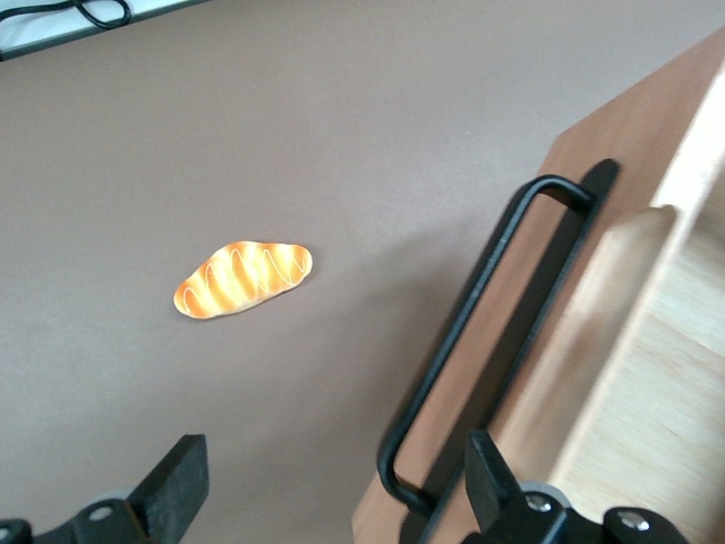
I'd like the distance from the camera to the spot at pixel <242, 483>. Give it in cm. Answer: 43.4 cm
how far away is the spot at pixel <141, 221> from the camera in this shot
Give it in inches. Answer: 16.8 in
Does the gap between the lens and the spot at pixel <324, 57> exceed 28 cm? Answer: Yes
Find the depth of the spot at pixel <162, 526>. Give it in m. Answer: 0.114 m
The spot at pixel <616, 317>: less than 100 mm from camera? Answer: No
